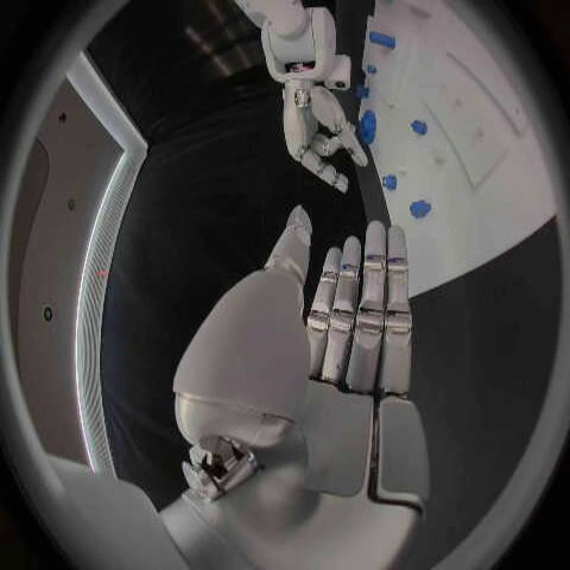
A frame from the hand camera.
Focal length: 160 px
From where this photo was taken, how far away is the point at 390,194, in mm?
233

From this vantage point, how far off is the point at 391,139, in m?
0.193

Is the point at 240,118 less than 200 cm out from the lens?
yes

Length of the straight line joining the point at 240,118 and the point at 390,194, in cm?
134.5

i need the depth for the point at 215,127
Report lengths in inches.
40.3

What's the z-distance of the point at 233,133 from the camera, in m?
0.972

